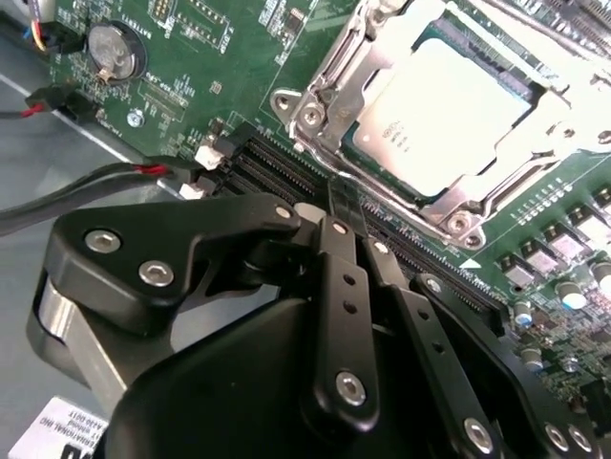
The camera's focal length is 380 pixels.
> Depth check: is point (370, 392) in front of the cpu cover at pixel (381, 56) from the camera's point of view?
yes
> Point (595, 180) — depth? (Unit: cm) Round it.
I'd say 13 cm.
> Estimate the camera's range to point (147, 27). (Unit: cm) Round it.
14 cm or so.
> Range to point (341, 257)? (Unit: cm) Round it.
It's 10 cm away.
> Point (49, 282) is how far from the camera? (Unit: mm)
About 72 mm.
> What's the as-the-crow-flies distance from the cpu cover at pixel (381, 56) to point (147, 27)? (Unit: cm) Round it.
Close to 9 cm.
